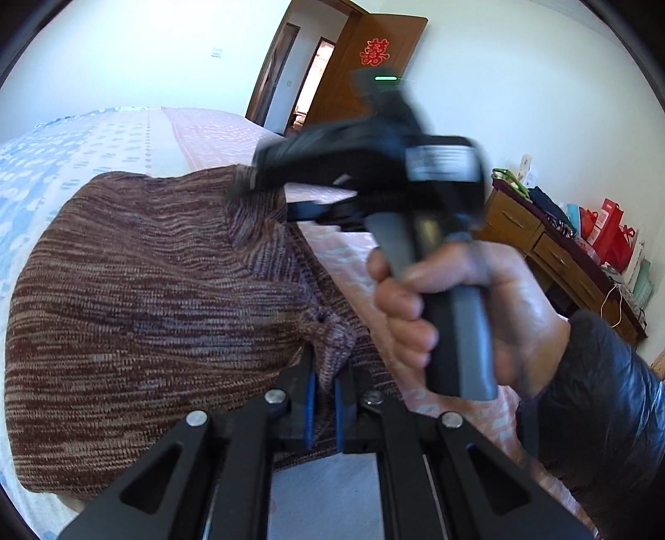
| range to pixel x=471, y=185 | 11.8 centimeters. |
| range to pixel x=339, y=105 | 204.9 centimeters. |
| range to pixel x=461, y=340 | 13.0 centimeters. |
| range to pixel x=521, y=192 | 88.4 centimeters. |
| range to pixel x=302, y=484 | 9.6 centimeters. |
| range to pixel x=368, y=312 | 20.7 centimeters. |
